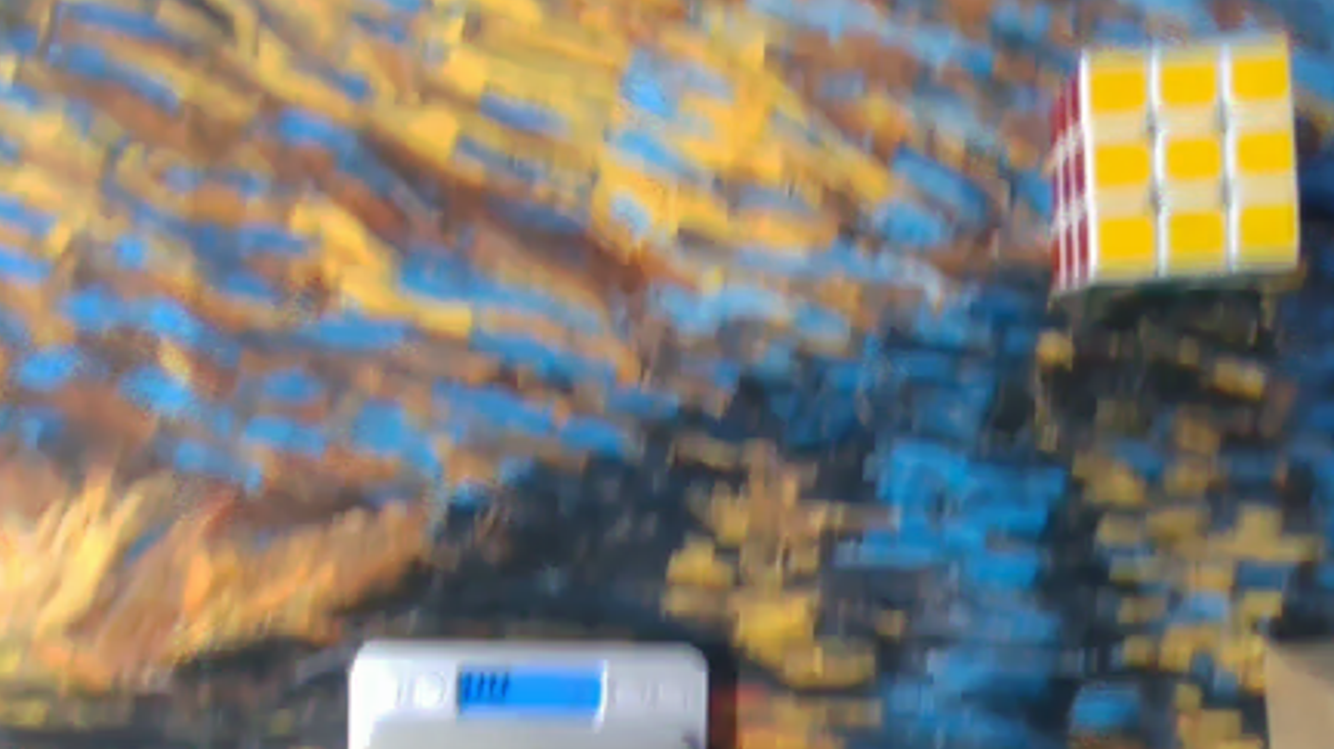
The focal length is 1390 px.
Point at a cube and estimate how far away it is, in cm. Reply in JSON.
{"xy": [1172, 167], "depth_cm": 36.5}
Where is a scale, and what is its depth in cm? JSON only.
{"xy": [522, 738], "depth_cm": 41.2}
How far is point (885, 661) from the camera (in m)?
0.42
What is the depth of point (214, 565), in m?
0.42
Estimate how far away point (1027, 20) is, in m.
0.42
